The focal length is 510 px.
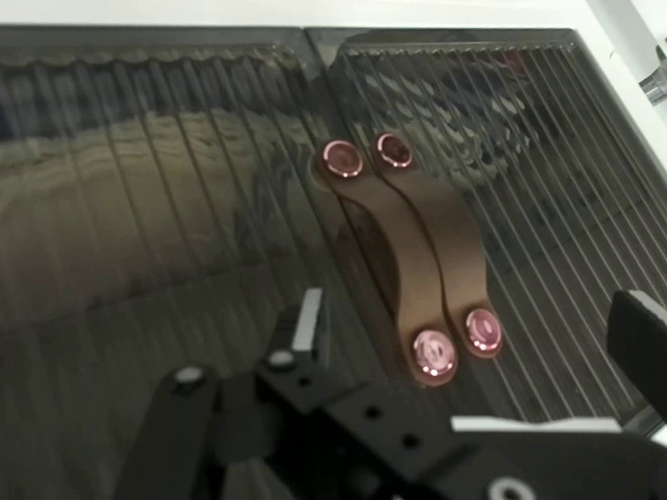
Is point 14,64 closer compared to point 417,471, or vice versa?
point 417,471

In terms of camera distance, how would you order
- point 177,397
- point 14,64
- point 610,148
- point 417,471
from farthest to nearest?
1. point 610,148
2. point 14,64
3. point 177,397
4. point 417,471

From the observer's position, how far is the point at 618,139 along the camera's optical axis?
288 millimetres

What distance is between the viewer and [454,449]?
82mm

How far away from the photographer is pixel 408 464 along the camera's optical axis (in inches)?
3.12

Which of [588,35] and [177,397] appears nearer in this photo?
[177,397]

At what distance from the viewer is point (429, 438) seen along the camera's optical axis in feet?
0.277

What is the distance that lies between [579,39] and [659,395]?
254 mm

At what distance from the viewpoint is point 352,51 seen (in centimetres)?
23.5

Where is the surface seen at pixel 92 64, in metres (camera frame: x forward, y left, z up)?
(0.185, 0.084, 0.065)

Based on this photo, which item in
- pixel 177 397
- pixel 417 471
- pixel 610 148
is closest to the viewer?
pixel 417 471

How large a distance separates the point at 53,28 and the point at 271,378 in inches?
5.89

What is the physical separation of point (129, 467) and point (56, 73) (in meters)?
0.146

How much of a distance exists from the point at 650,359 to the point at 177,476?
0.398ft

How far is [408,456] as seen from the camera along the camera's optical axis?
0.081 m

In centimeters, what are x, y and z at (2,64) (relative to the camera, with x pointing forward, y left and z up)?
(17.2, 10.6, 5.9)

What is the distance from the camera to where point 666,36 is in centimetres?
60.7

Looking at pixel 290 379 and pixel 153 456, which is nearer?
pixel 153 456

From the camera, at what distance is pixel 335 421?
0.295 ft

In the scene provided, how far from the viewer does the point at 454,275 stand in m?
0.178

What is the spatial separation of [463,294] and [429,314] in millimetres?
15

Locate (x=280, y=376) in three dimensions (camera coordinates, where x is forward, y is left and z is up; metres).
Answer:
(0.111, 0.011, -0.027)

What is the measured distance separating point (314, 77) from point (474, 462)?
182mm
